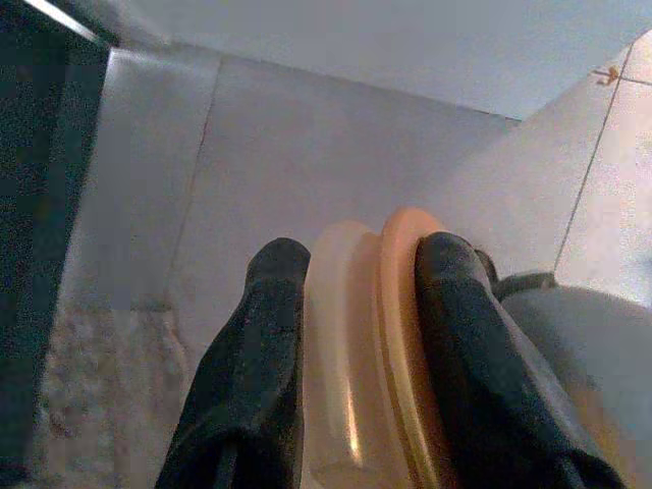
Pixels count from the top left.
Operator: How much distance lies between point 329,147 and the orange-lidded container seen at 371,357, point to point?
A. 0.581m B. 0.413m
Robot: A
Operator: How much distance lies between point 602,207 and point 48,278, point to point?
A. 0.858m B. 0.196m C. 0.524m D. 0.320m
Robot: A
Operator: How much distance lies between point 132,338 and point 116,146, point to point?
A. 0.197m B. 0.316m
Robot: B
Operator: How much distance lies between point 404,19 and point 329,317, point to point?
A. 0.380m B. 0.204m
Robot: A
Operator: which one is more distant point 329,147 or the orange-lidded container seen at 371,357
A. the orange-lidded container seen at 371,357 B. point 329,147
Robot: B
